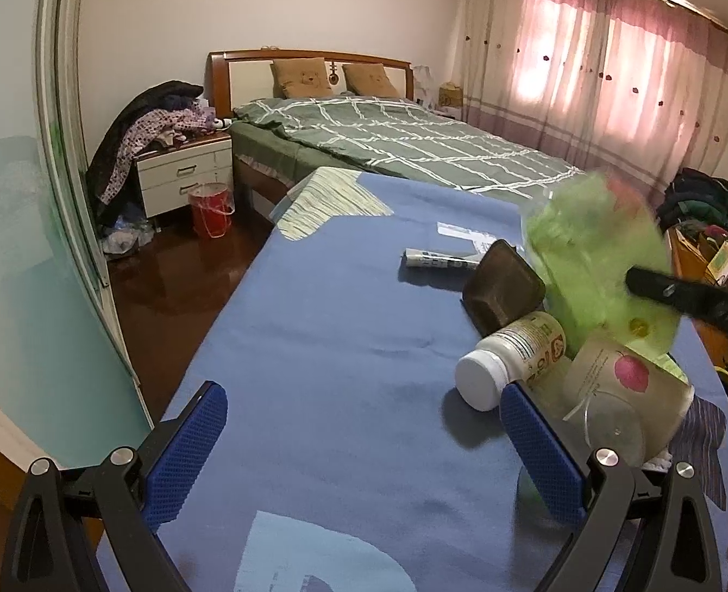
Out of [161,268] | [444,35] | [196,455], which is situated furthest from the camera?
[444,35]

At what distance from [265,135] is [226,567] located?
6.107ft

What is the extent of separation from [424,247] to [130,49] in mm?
2229

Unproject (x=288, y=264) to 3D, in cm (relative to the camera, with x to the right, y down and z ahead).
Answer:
(-7.4, -3.1, 32.2)

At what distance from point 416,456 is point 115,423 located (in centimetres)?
78.5

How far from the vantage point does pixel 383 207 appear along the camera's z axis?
1.424 ft

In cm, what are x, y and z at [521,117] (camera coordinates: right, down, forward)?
(156.5, -176.2, 270.1)

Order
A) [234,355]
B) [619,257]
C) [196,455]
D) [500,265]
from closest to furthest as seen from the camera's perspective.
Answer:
[196,455] → [619,257] → [234,355] → [500,265]

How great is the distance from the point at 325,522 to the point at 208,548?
0.07m

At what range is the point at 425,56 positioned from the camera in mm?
2750

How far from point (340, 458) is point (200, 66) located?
2390mm

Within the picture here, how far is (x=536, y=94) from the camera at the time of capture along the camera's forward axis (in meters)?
2.48

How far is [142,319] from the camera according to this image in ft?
4.04

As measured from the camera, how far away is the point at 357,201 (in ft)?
1.43

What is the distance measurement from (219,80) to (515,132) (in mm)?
2714

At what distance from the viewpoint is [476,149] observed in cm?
171.5

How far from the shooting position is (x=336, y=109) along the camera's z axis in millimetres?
1933

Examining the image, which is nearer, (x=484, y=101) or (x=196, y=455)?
(x=196, y=455)

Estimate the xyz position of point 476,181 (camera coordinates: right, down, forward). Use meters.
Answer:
(0.438, -0.445, 1.197)

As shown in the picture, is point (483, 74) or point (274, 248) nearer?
point (274, 248)

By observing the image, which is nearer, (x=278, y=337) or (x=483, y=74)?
(x=278, y=337)

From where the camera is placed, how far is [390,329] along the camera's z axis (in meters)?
0.27

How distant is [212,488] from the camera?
0.15 metres
